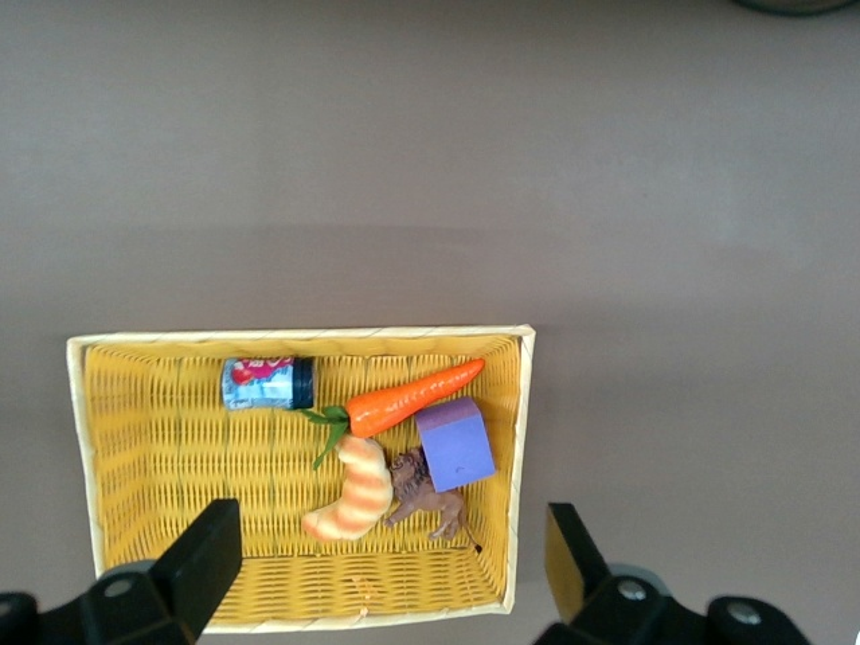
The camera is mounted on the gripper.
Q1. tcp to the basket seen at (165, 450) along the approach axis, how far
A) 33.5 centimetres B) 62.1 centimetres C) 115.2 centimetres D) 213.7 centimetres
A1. A

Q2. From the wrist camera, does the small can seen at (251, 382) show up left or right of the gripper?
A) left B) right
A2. A

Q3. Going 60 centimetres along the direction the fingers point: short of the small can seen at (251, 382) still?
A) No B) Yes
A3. A

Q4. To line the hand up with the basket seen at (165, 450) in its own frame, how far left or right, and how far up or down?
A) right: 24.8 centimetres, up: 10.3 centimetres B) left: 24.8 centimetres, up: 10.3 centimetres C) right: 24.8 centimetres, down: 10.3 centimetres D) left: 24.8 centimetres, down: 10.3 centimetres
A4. D

